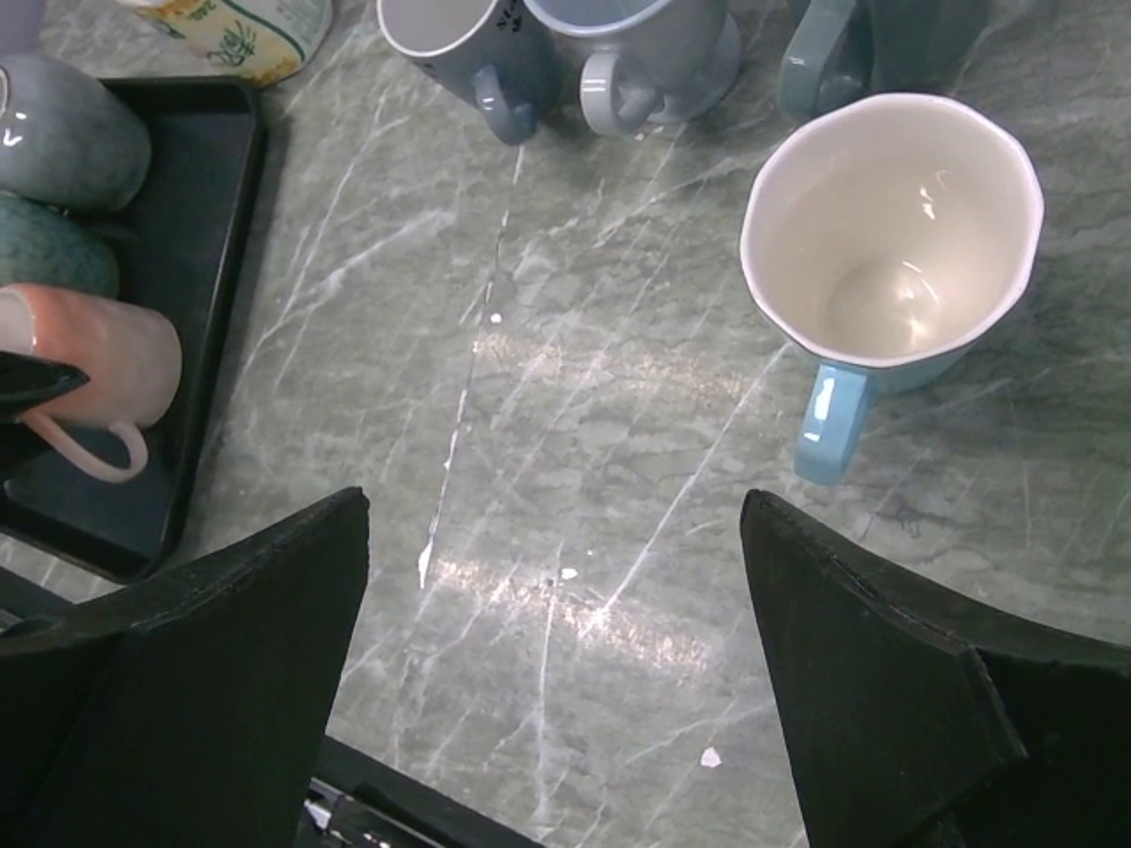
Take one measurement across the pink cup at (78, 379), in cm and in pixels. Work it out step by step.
Real size ≈ 10.1 cm
Opposite edges: (61, 454), (98, 298)
Size in the image = sqrt((98 - 61)^2 + (454 - 298)^2) = 160 px
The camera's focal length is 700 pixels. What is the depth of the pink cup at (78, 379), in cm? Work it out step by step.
Distance = focal length * real size / size in the image = 700 * 10.1 / 160 = 44.2 cm
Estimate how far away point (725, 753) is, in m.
0.313
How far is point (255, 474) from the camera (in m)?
0.442
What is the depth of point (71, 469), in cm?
51.6
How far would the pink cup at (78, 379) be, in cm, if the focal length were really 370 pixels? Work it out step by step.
Distance = focal length * real size / size in the image = 370 * 10.1 / 160 = 23.4 cm
